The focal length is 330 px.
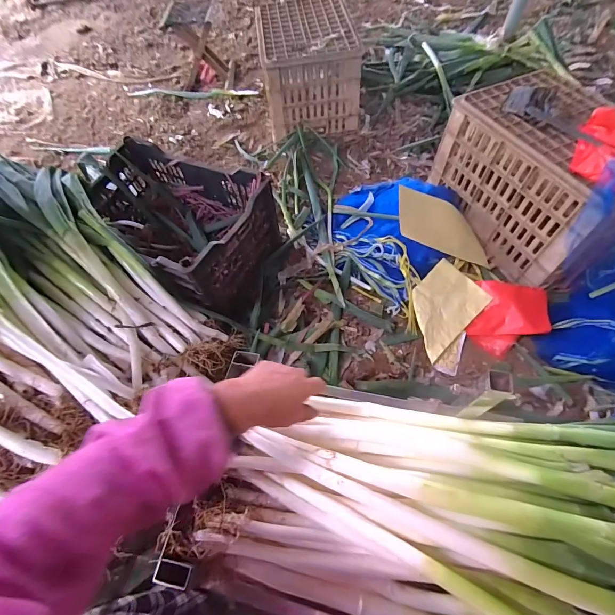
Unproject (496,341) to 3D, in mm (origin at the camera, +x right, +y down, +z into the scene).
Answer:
(470, 85, 827)

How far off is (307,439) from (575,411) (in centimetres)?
64.7

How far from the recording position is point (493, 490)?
395mm

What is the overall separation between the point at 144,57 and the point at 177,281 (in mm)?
1616

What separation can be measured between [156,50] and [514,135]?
6.000 ft

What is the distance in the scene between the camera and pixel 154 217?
3.232 ft

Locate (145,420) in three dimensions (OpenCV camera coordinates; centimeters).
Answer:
(-14.4, 10.0, 29.6)

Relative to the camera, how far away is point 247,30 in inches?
69.73

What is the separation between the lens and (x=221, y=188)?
3.070 feet

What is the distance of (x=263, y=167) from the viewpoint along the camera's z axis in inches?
47.82

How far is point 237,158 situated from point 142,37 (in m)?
1.206

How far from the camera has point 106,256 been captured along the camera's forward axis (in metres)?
0.741

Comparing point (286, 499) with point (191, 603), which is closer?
point (286, 499)

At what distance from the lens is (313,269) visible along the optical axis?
99.6 centimetres

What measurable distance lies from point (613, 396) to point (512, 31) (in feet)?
4.990

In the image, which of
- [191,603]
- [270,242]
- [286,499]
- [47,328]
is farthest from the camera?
[270,242]

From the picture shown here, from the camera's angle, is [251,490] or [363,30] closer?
[251,490]

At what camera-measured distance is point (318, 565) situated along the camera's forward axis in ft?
1.353

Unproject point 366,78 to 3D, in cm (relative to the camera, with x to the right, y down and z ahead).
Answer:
(25.8, -99.7, 144.7)

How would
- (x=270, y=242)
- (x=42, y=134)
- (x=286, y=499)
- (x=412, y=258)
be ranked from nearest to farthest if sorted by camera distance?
(x=286, y=499)
(x=412, y=258)
(x=270, y=242)
(x=42, y=134)

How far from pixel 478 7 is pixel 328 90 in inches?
52.24

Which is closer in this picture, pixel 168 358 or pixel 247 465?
pixel 247 465

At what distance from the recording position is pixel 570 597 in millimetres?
323
